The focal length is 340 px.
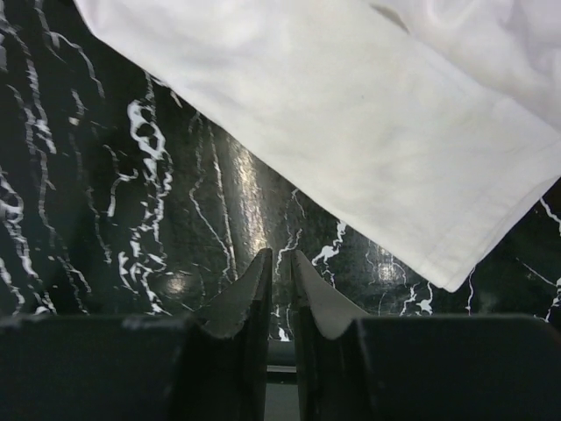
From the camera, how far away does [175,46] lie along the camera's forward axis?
223mm

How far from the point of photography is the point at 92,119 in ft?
0.86

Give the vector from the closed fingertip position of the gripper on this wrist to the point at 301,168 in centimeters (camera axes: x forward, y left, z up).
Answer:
(8.2, -1.3, 5.0)

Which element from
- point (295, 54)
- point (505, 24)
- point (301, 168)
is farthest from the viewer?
point (301, 168)

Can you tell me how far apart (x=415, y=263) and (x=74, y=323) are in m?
0.23

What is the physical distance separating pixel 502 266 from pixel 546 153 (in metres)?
0.08

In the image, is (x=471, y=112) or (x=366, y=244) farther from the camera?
(x=366, y=244)

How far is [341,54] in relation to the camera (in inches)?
7.98

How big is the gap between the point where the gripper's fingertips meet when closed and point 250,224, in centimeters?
11.3

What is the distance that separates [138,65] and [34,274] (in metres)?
0.23

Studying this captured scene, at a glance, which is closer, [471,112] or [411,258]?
[471,112]

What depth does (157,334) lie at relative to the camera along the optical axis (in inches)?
1.31

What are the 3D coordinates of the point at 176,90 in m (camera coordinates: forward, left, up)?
(0.232, 0.073, 0.084)

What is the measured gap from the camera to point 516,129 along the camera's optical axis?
0.617 feet

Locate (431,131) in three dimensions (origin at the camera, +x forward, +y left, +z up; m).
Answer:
(0.201, -0.087, 0.049)

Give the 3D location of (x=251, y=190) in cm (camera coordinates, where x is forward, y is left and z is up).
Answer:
(25.1, 2.4, 1.7)

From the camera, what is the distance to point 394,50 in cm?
19.0

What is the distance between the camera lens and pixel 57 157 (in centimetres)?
27.9

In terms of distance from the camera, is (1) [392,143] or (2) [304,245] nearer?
(1) [392,143]

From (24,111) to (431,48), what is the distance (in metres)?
0.30

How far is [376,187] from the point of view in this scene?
22.5 centimetres

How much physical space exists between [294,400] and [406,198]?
0.661ft

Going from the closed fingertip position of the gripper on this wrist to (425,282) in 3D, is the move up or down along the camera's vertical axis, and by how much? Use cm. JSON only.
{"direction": "down", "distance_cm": 2.9}

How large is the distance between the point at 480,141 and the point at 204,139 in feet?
0.58

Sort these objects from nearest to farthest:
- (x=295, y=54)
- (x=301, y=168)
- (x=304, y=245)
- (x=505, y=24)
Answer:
1. (x=505, y=24)
2. (x=295, y=54)
3. (x=301, y=168)
4. (x=304, y=245)

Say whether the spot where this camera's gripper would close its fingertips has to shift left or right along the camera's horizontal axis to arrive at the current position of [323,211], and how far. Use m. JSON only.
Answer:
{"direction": "right", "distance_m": 0.029}

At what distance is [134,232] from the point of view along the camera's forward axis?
11.20 inches
